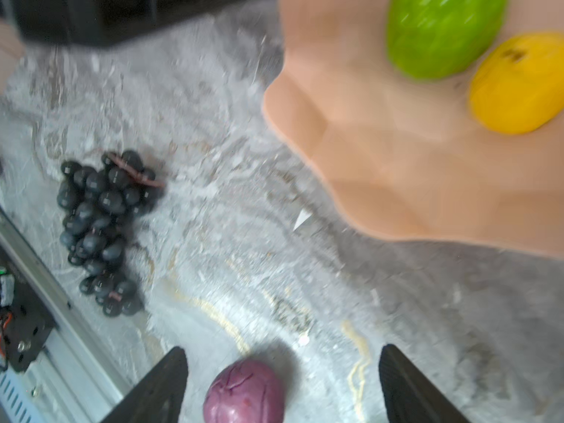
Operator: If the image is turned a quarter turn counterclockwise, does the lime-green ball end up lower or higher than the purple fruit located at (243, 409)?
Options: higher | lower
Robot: higher
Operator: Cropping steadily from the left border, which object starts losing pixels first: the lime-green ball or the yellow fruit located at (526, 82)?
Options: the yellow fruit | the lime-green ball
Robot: the lime-green ball
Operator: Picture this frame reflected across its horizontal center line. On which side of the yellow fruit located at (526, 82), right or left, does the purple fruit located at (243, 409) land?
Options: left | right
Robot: left
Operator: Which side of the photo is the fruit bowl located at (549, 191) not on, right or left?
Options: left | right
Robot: left
